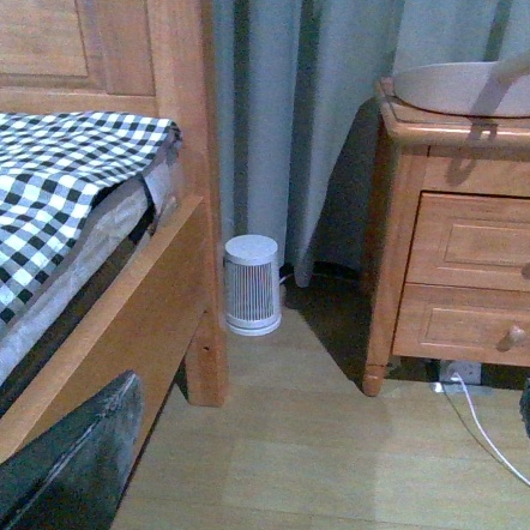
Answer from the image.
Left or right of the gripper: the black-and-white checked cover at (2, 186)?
Left.
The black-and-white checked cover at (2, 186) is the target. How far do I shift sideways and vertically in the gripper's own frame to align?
Left 22.9 cm; down 4.4 cm.
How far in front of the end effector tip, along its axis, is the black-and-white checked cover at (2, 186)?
28.2 cm.
